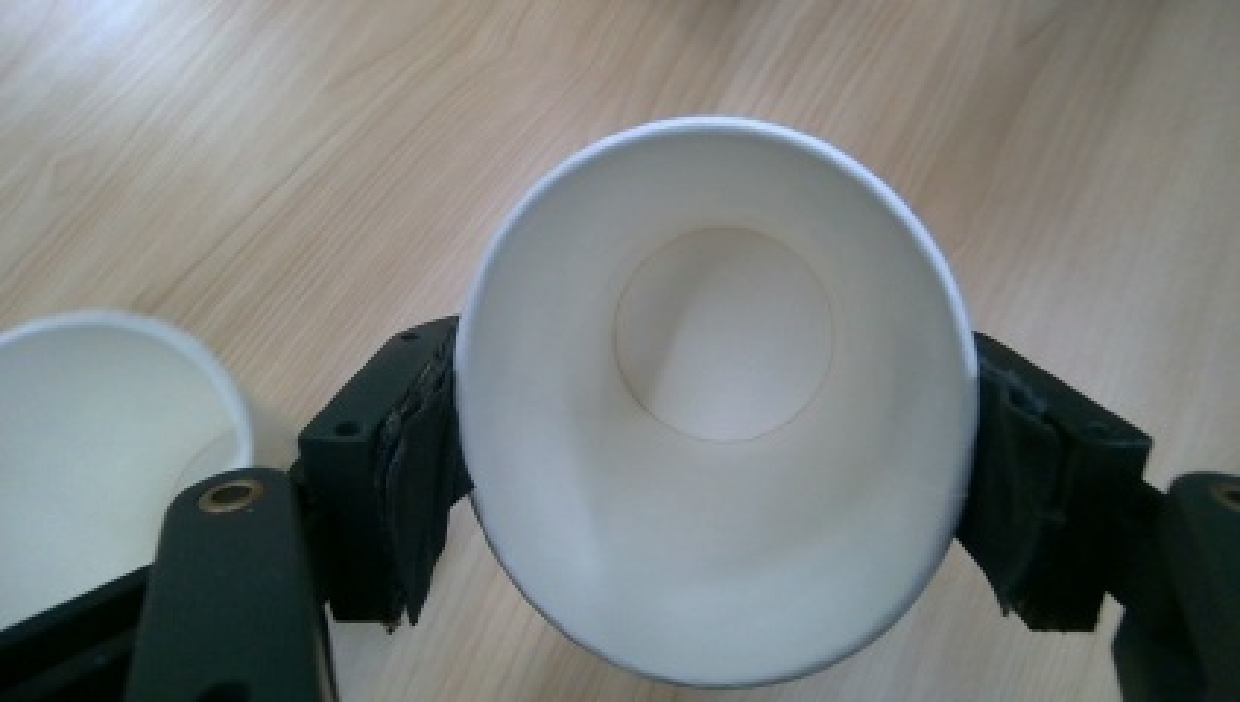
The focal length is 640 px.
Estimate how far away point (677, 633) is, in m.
0.087
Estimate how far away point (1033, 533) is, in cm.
7.1
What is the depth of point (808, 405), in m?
0.125
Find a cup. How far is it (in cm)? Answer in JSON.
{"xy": [717, 396], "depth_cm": 13.1}
